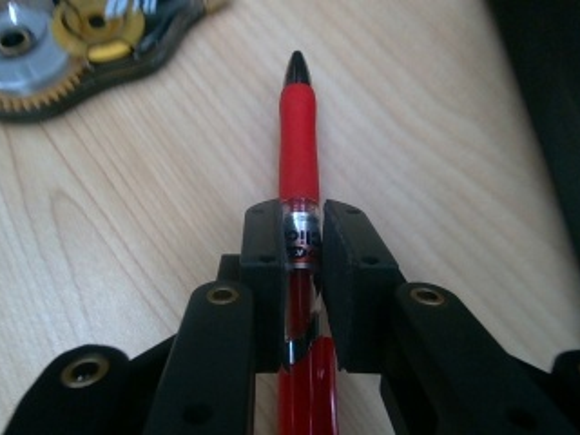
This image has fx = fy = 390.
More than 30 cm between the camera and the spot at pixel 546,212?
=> no
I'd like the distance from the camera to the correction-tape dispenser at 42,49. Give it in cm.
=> ~12.2 cm
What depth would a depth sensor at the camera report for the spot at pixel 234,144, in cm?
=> ~13.0 cm
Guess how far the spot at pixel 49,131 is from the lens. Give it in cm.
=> ~12.5 cm
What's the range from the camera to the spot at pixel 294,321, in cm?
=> ~9.1 cm
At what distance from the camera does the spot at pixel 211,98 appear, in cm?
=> ~13.6 cm
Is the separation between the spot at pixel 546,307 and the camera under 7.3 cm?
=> no
